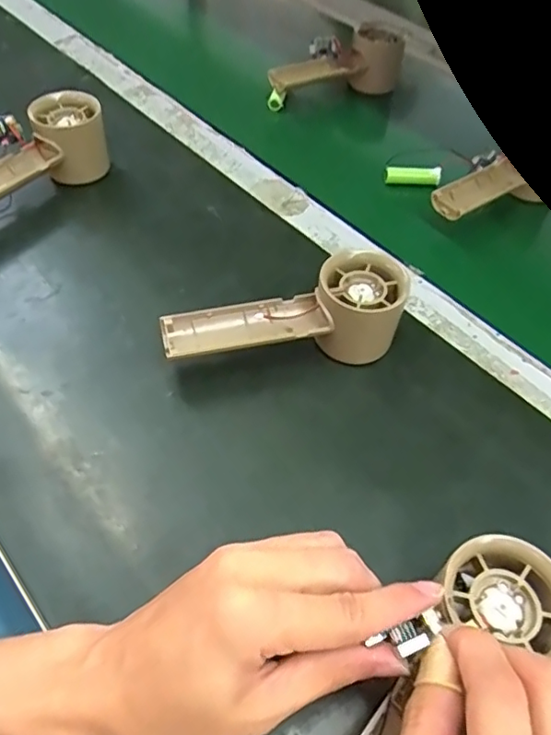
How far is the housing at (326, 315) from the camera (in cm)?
36.8
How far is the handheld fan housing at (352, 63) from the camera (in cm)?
60.1
